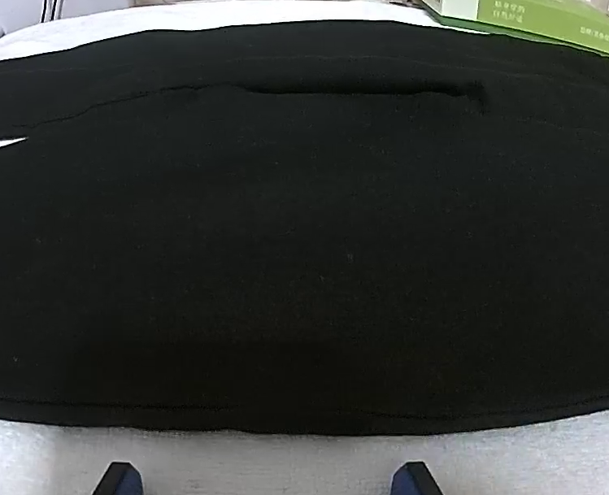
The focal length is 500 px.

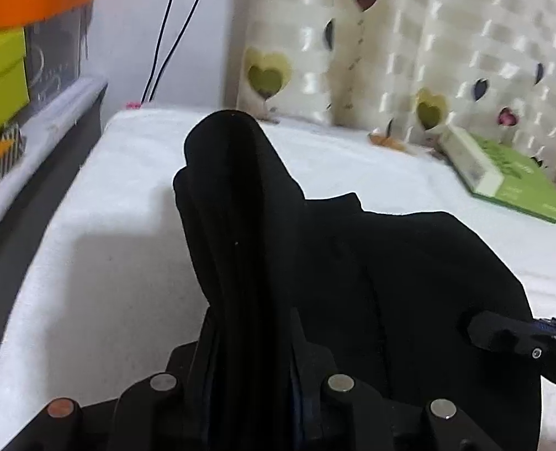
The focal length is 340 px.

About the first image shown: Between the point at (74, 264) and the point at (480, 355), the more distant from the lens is the point at (74, 264).
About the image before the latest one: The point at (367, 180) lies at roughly 197 millimeters from the camera.
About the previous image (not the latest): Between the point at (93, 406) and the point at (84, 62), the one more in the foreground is the point at (93, 406).
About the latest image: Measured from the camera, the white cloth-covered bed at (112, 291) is 204 millimeters away.
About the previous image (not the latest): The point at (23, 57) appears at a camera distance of 366 millimeters.
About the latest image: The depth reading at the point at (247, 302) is 93 millimeters.
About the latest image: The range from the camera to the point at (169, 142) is 342 millimeters.
